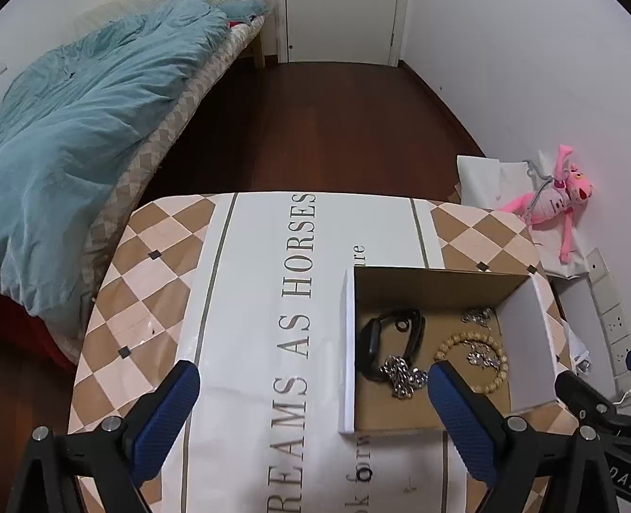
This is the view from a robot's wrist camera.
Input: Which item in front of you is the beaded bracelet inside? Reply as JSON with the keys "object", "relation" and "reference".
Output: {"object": "beaded bracelet", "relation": "in", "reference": "open box"}
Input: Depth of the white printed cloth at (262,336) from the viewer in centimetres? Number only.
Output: 25
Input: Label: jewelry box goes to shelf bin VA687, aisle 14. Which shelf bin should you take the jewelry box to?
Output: You should take it to shelf bin VA687.
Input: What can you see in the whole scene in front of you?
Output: You are looking over a table with a checkered covering and a white printed sheet, on which an open box holds some jewelry-like items. Behind the table is a room with a dark reddish-brown floor, a white door and a bed with blue bedding. A pink toy figure lies on something white off to the right.
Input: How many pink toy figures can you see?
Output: You can see one pink toy figure.
